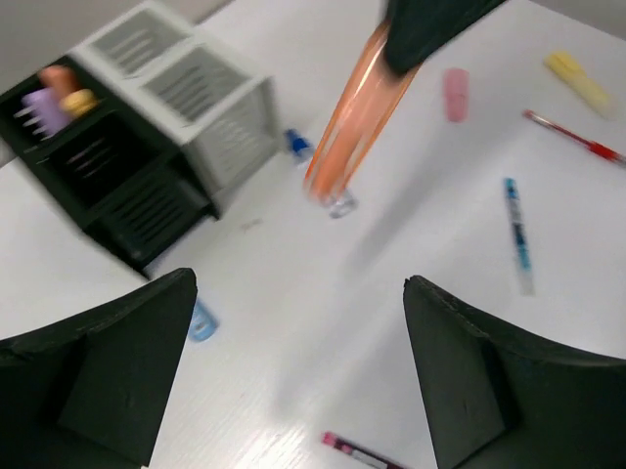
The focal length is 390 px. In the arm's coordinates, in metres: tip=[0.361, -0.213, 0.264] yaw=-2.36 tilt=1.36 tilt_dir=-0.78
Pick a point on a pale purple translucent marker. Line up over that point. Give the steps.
Pale purple translucent marker: pixel (42, 105)
Where the gripper would land: (316, 374)
Error right in the picture ≈ -0.264 m
Error up in the picture ≈ 0.230 m
Picture right, in the arm's axes = (cos(yaw), sin(yaw)) = (cos(-2.36), sin(-2.36)) = (-0.710, -0.704)
Picture up, in the arm's axes = (-sin(yaw), cos(yaw)) = (0.704, -0.710)
Move = error right × picture right + error up × picture up = -0.264 × (-0.710, -0.704) + 0.230 × (0.704, -0.710) = (0.349, 0.023) m
Goal = tip + move = (0.361, -0.213) + (0.349, 0.023) = (0.710, -0.190) m
Distance to move = √(0.349² + 0.023²) = 0.350 m
Already lined up (within 0.02 m)? 0.350 ≥ 0.02, so no
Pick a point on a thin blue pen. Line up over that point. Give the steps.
Thin blue pen: pixel (512, 194)
Where the gripper would land: (316, 374)
Error right in the picture ≈ 0.226 m
Error up in the picture ≈ 0.195 m
Picture right, in the arm's axes = (cos(yaw), sin(yaw)) = (cos(-2.36), sin(-2.36)) = (-0.710, -0.704)
Picture up, in the arm's axes = (-sin(yaw), cos(yaw)) = (0.704, -0.710)
Move = error right × picture right + error up × picture up = 0.226 × (-0.710, -0.704) + 0.195 × (0.704, -0.710) = (-0.023, -0.298) m
Goal = tip + move = (0.361, -0.213) + (-0.023, -0.298) = (0.338, -0.511) m
Distance to move = √((-0.023)² + (-0.298)²) = 0.299 m
Already lined up (within 0.02 m)? 0.299 ≥ 0.02, so no
